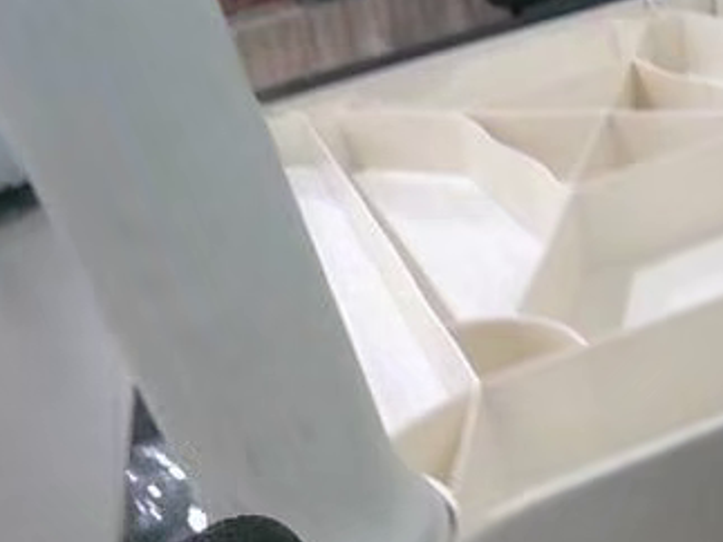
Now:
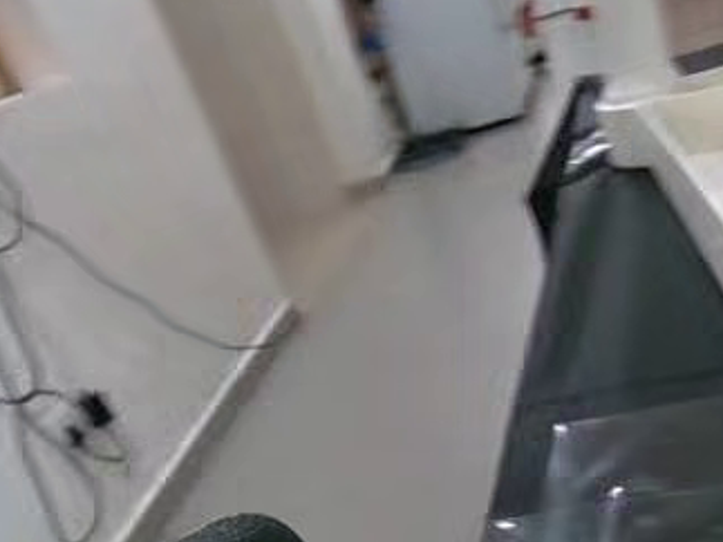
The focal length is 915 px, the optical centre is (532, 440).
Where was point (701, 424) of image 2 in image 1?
hidden
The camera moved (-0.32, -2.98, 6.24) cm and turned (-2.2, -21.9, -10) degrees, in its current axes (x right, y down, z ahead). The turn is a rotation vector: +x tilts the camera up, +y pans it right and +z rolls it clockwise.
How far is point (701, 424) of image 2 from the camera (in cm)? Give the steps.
In image 1: hidden, so can't triangulate
Depth by eye ~ 30.3 cm
